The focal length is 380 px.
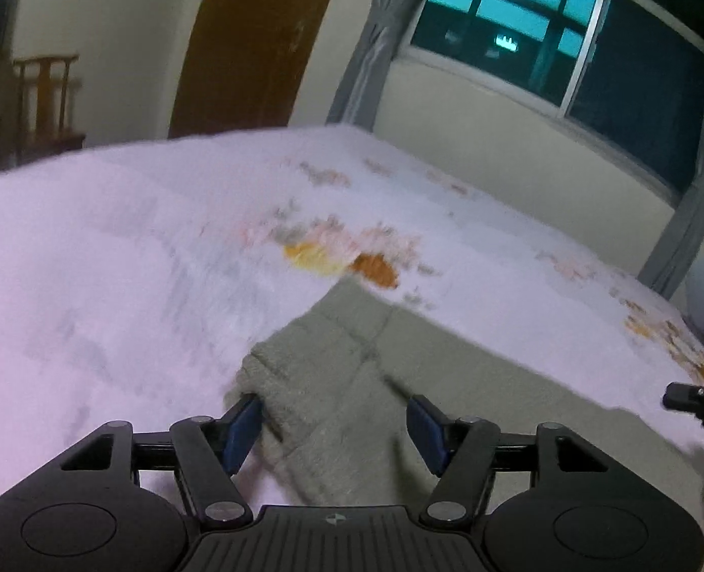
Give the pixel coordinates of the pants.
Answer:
(387,367)

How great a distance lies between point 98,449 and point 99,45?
2.254 meters

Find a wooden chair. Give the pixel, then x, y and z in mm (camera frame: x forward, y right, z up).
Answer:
(51, 99), at (1235, -1449, 961)

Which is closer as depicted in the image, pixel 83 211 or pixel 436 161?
pixel 83 211

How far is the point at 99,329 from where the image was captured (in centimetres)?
19.6

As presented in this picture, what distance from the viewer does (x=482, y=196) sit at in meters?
1.112

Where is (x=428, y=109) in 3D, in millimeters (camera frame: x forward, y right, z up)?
(1643, 367, 845)

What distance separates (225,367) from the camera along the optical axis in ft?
0.696

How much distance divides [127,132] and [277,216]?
6.993 ft

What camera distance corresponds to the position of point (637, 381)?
40.5 cm

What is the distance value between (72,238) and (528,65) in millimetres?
1940

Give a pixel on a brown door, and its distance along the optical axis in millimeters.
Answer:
(245,48), 1742 millimeters

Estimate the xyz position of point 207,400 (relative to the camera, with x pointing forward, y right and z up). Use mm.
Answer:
(187, -78, -61)

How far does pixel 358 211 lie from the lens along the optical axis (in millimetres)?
553

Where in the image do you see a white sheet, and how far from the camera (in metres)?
[84,266], 0.237 metres

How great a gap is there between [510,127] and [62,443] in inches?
73.52

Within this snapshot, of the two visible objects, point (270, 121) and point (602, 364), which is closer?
point (602, 364)

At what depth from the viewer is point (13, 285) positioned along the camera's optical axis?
7.48 inches

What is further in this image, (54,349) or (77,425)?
(54,349)

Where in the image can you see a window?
[564,48]

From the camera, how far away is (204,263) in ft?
0.986

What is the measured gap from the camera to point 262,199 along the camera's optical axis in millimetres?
467
